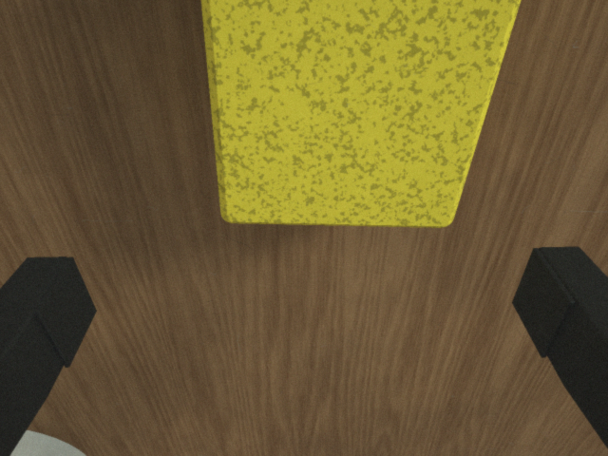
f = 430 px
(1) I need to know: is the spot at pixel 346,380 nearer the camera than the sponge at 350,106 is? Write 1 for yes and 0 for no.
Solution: 0
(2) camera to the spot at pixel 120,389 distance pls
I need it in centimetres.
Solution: about 22.4 centimetres
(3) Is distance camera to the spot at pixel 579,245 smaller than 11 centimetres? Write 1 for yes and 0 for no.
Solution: 0
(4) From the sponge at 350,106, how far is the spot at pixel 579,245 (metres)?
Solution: about 0.128 metres
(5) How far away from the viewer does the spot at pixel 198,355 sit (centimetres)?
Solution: about 20.8 centimetres
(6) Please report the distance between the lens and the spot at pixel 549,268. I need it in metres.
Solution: about 0.093 metres
